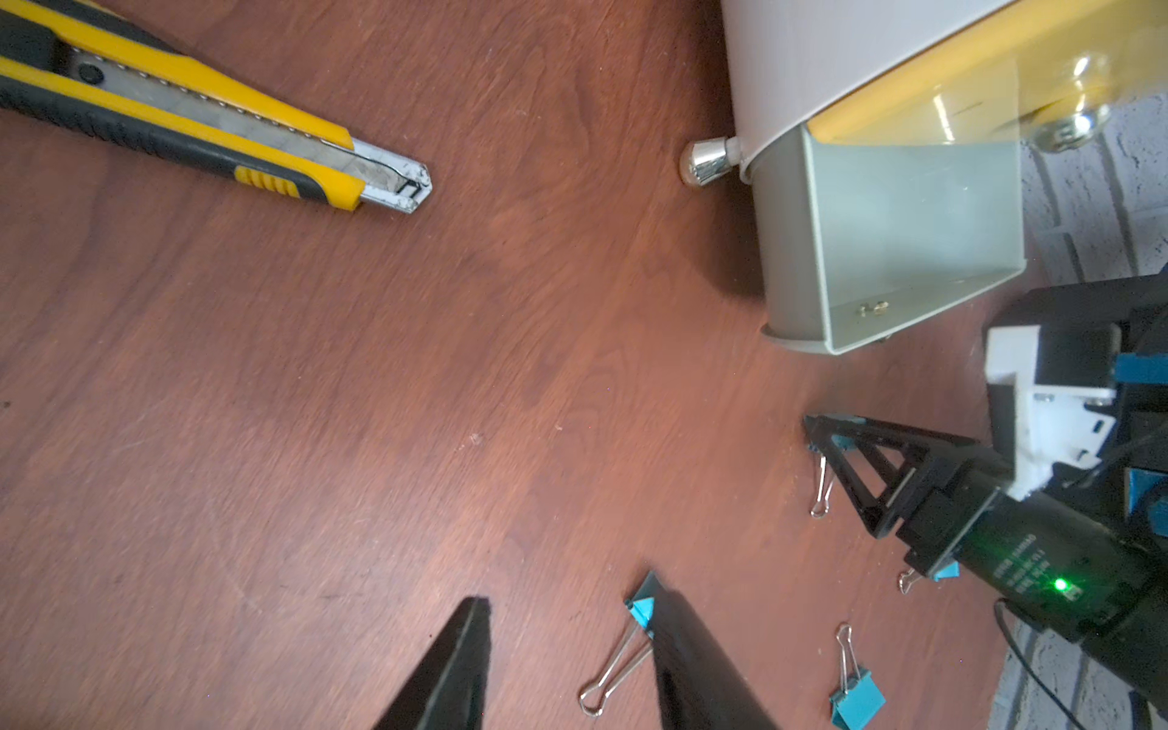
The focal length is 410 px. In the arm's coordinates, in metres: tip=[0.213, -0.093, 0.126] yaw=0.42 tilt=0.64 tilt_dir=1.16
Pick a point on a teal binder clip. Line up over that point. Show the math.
Teal binder clip: at (858, 701)
Where the gripper would land: (460, 473)
Error right in the picture: about 0.343 m
Error up in the picture: about -0.239 m
Picture right, in the arm's axes = (cos(yaw), sin(yaw)) = (cos(0.42), sin(0.42)) = (0.913, 0.408)
Picture up, in the arm's axes = (-sin(yaw), cos(yaw)) = (-0.408, 0.913)
Move = error right * picture right + error up * picture up = 0.343 * (0.913, 0.408) + (-0.239) * (-0.408, 0.913) = (0.411, -0.078) m
New position = tip + move = (0.213, -0.093) + (0.411, -0.078) = (0.624, -0.171) m
Length of the move = sqrt(0.411^2 + (-0.078)^2) = 0.418 m
Lined up before the move (within 0.02 m)? 0.418 >= 0.02, so no
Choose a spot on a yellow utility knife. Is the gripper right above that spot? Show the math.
Yellow utility knife: at (91, 74)
Where the gripper would land: (460, 473)
Error right in the picture: about -0.112 m
Error up in the picture: about 0.134 m
Picture right, in the arm's axes = (cos(yaw), sin(yaw)) = (cos(0.42), sin(0.42)) = (0.913, 0.408)
Picture up, in the arm's axes = (-sin(yaw), cos(yaw)) = (-0.408, 0.913)
Move = error right * picture right + error up * picture up = -0.112 * (0.913, 0.408) + 0.134 * (-0.408, 0.913) = (-0.157, 0.077) m
New position = tip + move = (0.213, -0.093) + (-0.157, 0.077) = (0.056, -0.016) m
Length of the move = sqrt((-0.157)^2 + 0.077^2) = 0.175 m
Lined up (within 0.02 m)? 0.175 >= 0.02, so no
